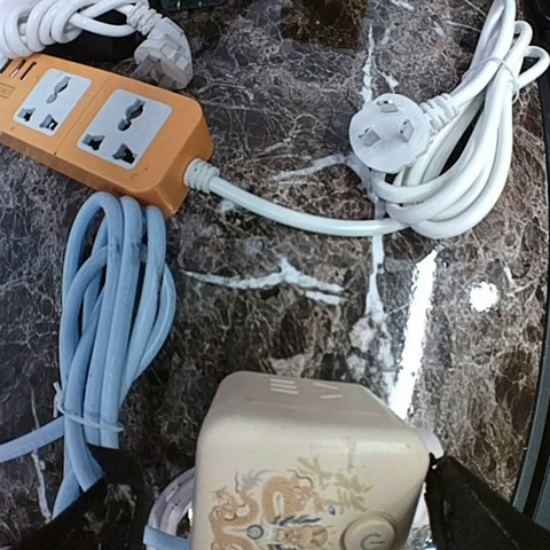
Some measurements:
Compared with the plug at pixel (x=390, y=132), which side is the socket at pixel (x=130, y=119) on in the image, left or right? Answer: left
gripper needs to close in on the plug — up or down in the frame? Answer: up
Which vertical direction in the image should the gripper move in to avoid contact with the socket? Answer: down
